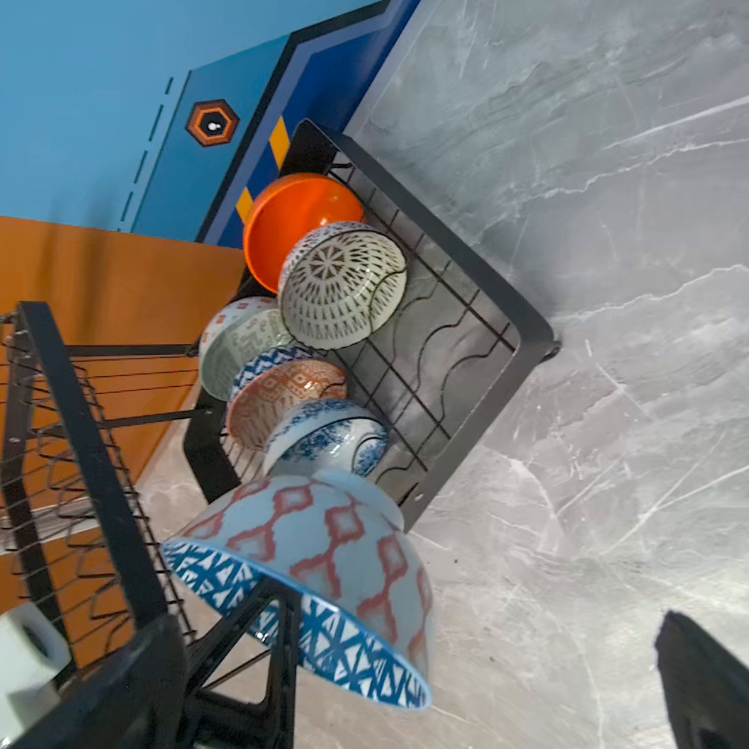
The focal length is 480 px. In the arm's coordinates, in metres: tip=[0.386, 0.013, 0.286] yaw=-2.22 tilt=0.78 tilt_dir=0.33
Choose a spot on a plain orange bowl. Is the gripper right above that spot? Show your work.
Plain orange bowl: pixel (302, 201)
Going straight down, the gripper lands at: (686, 428)
Error right in the image ~ -0.280 m
Error up in the image ~ 0.162 m
Image right, in the arm's axes = (cos(yaw), sin(yaw)) = (cos(-2.22), sin(-2.22)) = (-0.605, -0.797)
Image up, in the arm's axes = (-sin(yaw), cos(yaw)) = (0.797, -0.605)
Move = error right * image right + error up * image up = -0.280 * (-0.605, -0.797) + 0.162 * (0.797, -0.605) = (0.299, 0.125) m
New position = tip + move = (0.386, 0.013) + (0.299, 0.125) = (0.685, 0.138) m
Length of the move = sqrt(0.299**2 + 0.125**2) = 0.324 m
Lined up (within 0.02 m)? 0.324 >= 0.02, so no
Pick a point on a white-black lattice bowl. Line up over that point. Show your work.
White-black lattice bowl: pixel (344, 281)
Going straight down, the gripper lands at: (686, 428)
Error right in the image ~ -0.280 m
Error up in the image ~ 0.103 m
Image right, in the arm's axes = (cos(yaw), sin(yaw)) = (cos(-2.22), sin(-2.22)) = (-0.605, -0.797)
Image up, in the arm's axes = (-sin(yaw), cos(yaw)) = (0.797, -0.605)
Move = error right * image right + error up * image up = -0.280 * (-0.605, -0.797) + 0.103 * (0.797, -0.605) = (0.251, 0.161) m
New position = tip + move = (0.386, 0.013) + (0.251, 0.161) = (0.637, 0.174) m
Length of the move = sqrt(0.251**2 + 0.161**2) = 0.298 m
Lined up to begin with (within 0.02 m)? 0.298 >= 0.02, so no
